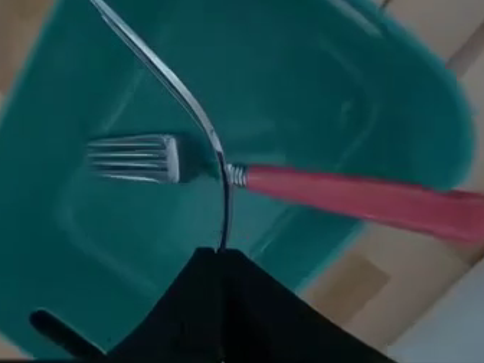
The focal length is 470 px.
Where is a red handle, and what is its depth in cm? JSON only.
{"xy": [457, 213], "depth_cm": 16.0}
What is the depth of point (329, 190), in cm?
18.6
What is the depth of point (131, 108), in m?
0.249
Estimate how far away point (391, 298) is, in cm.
25.3
